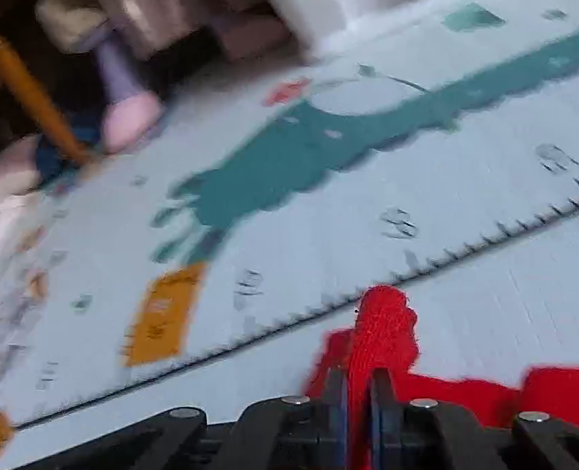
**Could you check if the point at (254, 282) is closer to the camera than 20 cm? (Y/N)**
N

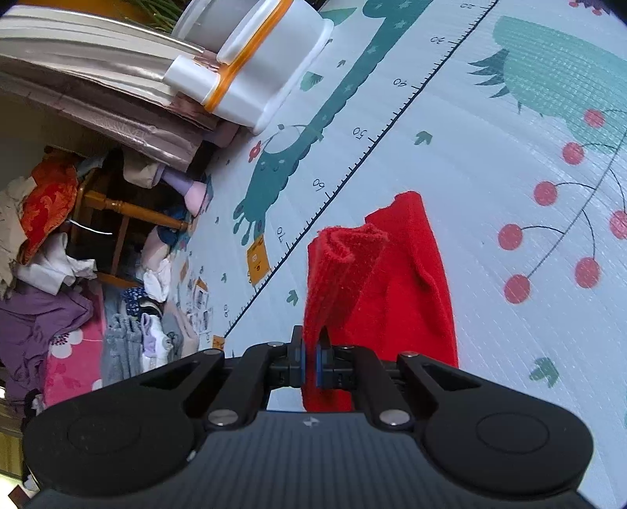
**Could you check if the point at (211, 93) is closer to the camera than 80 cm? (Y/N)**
Y

